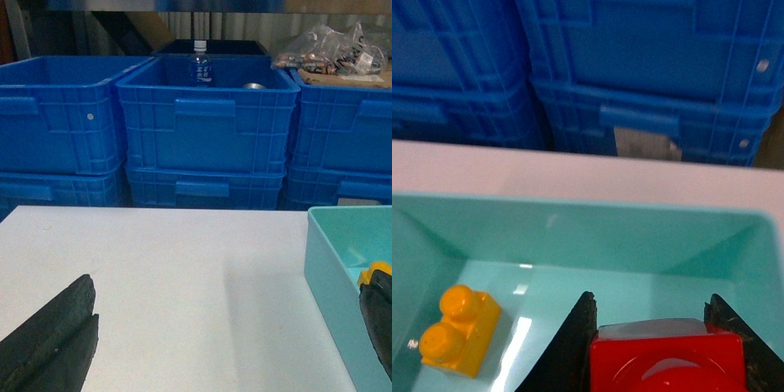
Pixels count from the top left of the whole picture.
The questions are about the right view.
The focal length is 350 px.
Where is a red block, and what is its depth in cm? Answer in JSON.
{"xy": [669, 373], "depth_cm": 6.5}
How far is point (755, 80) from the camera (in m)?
0.370
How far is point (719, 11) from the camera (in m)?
0.324
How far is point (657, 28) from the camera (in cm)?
35.4
